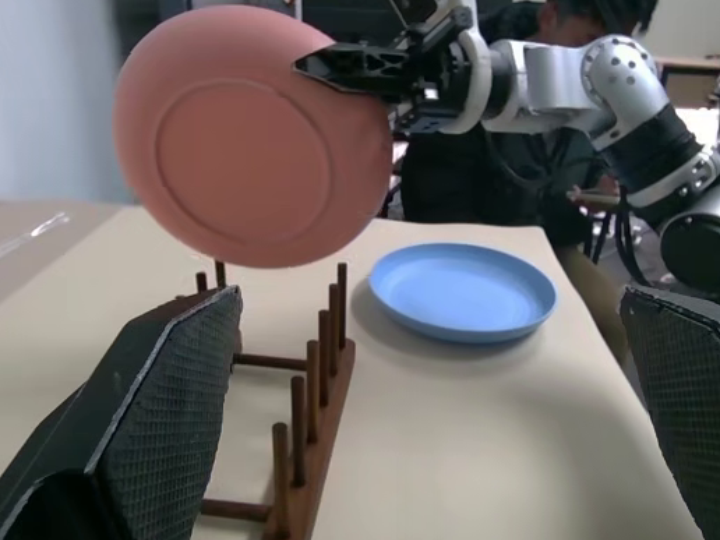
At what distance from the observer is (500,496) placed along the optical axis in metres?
0.345

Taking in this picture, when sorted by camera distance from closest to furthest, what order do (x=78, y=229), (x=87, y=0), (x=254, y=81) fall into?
(x=254, y=81) < (x=78, y=229) < (x=87, y=0)

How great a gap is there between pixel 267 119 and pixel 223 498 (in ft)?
0.772

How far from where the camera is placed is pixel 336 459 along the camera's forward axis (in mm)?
368

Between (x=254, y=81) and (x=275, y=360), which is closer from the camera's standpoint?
(x=254, y=81)

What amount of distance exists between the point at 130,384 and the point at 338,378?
35.8 centimetres

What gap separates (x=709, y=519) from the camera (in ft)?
0.244

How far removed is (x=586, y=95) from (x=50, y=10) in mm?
889

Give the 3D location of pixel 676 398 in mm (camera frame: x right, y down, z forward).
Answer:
(48, 20, 82)

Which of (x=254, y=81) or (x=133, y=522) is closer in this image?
(x=133, y=522)

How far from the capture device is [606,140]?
39.1cm

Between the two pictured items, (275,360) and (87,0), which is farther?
(87,0)

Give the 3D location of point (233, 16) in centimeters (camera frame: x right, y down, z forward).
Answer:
(-7.8, -15.8, 33.8)

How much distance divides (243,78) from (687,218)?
30.6 centimetres

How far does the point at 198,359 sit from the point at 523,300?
0.532 metres

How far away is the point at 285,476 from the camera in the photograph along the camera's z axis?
0.966ft

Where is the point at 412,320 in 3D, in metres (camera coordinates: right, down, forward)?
(0.047, 0.045, 0.494)

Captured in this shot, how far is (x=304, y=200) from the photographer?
0.375 metres

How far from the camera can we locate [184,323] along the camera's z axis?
0.079 metres

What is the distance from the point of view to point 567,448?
38.3cm

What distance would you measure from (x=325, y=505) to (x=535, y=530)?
125mm

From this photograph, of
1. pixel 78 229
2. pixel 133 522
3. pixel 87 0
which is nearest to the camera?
pixel 133 522

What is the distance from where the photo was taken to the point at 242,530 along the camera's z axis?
31.6cm
